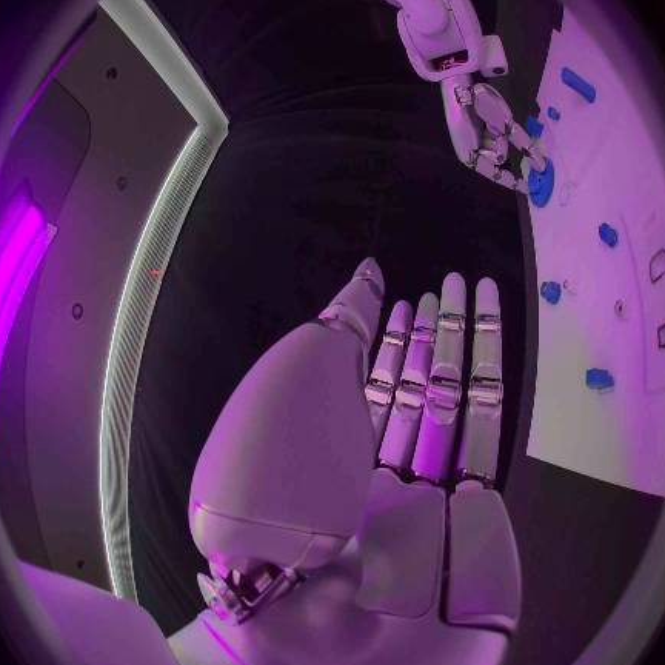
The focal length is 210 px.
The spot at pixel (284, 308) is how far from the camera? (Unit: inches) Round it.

Approx. 26 inches

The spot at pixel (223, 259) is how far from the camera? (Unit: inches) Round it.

Approx. 33 inches

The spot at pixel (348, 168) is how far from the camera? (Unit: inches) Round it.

Approx. 29 inches

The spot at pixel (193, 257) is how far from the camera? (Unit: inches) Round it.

Approx. 37 inches

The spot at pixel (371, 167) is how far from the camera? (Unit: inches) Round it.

Approx. 28 inches

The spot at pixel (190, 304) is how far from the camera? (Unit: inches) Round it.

Approx. 34 inches

